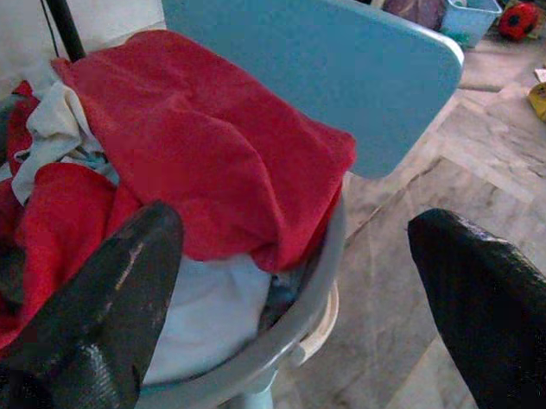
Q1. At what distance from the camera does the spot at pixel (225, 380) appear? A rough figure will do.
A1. 7 inches.

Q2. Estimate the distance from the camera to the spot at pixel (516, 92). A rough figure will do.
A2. 55 inches.

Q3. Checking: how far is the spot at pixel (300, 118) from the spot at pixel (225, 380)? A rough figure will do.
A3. 8 inches.

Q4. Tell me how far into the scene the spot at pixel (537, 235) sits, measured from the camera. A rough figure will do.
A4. 39 inches.

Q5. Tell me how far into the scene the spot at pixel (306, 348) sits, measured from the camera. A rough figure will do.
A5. 8 inches.

